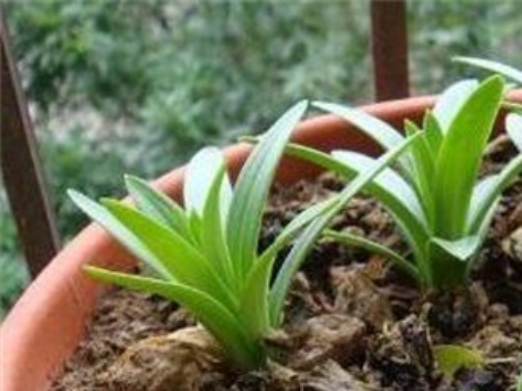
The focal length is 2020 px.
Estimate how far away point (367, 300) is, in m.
0.664
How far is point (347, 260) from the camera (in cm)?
70.1
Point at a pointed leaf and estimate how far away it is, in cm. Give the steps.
Location: (198, 310)
Edge pixels: (87, 267), (264, 353)
Size in the image = √((264 − 87)² + (353 − 267)²) = 197 px
Actual size ≈ 6.0 cm
Depth = focal length × actual size / size in the image = 2020 × 6.0 / 197 = 61.5 cm
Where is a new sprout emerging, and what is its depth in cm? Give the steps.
Location: (219, 240)
Edge pixels: (104, 281), (407, 144)
Size in the image = √((407 − 104)² + (281 − 144)²) = 333 px
Actual size ≈ 10.3 cm
Depth = focal length × actual size / size in the image = 2020 × 10.3 / 333 = 62.5 cm
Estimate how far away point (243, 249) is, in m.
0.624
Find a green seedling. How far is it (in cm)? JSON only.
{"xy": [438, 179], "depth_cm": 65.6}
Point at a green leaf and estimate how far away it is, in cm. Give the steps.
Location: (318, 230)
Edge pixels: (268, 318), (412, 136)
Size in the image = √((412 − 268)² + (318 − 136)²) = 232 px
Actual size ≈ 7.2 cm
Depth = focal length × actual size / size in the image = 2020 × 7.2 / 232 = 62.7 cm
